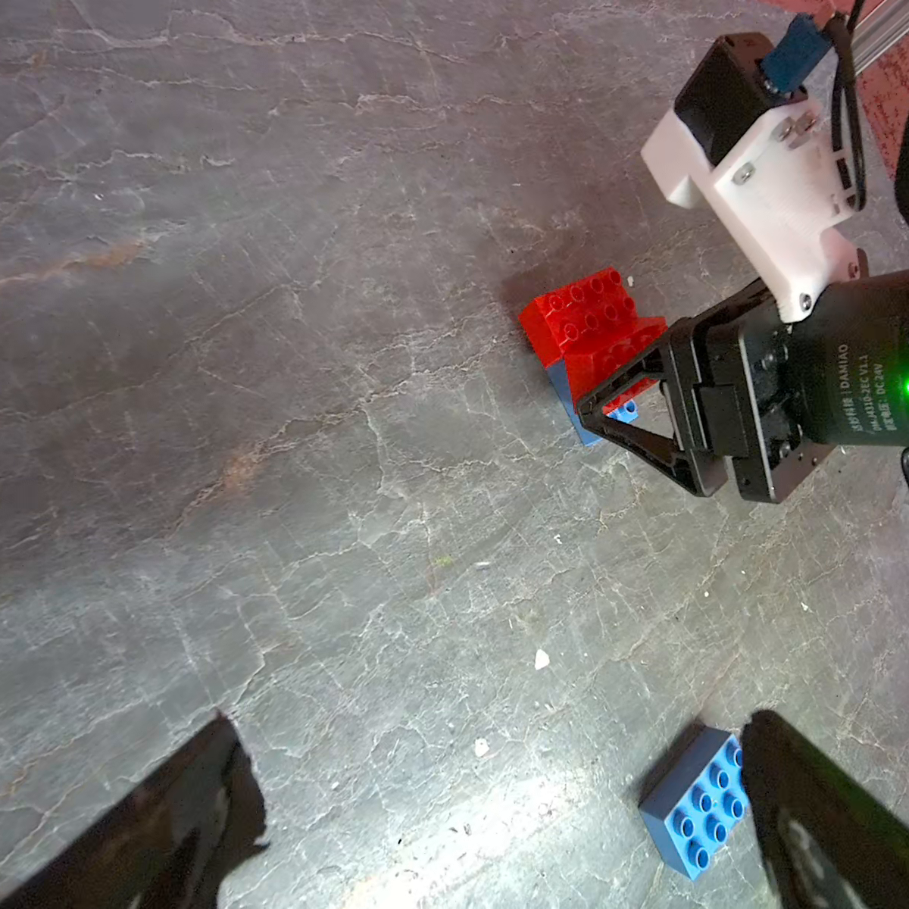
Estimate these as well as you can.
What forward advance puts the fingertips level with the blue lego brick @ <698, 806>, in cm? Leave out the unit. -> 9.2
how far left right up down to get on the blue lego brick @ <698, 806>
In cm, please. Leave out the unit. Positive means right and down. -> (10.4, 17.9)
